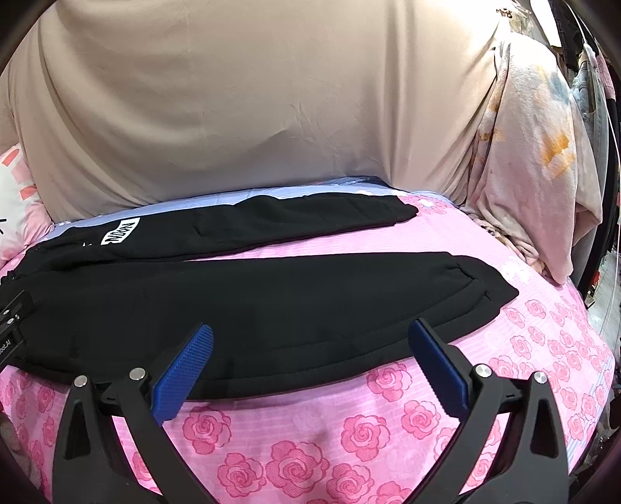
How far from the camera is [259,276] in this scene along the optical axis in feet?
0.873

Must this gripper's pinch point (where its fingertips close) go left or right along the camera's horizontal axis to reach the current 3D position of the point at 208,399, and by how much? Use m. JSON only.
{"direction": "left", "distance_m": 0.075}

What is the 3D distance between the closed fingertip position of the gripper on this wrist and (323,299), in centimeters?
11.1

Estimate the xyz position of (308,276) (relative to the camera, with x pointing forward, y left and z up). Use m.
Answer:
(0.268, 0.000, -0.025)

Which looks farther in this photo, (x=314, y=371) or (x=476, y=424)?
(x=314, y=371)

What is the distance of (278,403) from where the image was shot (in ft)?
0.483

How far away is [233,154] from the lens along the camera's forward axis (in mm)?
459

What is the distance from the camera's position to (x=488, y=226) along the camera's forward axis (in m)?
0.419

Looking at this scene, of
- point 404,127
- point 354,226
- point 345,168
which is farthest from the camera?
point 345,168

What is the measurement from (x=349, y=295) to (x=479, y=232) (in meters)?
0.355

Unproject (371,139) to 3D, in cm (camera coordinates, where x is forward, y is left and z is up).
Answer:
(49.4, -14.5, 26.5)

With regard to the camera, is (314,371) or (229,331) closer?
(314,371)

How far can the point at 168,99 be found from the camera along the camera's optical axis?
33.1cm

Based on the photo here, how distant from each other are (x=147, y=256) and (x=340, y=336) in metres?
0.308

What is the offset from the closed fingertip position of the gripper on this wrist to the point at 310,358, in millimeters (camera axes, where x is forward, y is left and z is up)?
(51, 0, -48)

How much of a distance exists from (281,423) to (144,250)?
338 mm

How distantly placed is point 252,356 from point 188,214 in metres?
0.371

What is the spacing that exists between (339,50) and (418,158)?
32.0 cm

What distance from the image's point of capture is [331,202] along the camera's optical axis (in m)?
0.456

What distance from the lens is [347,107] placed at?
444 mm

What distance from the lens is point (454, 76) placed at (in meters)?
0.375

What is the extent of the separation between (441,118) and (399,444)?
626mm

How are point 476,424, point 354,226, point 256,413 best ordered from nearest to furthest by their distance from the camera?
1. point 476,424
2. point 256,413
3. point 354,226

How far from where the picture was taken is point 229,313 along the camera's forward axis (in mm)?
220

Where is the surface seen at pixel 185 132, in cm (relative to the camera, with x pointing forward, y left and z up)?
(39.0, 24.9, 24.5)

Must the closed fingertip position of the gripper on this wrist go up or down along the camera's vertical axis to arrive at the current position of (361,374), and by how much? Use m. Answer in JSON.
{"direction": "down", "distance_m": 0.058}

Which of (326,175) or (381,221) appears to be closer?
(381,221)
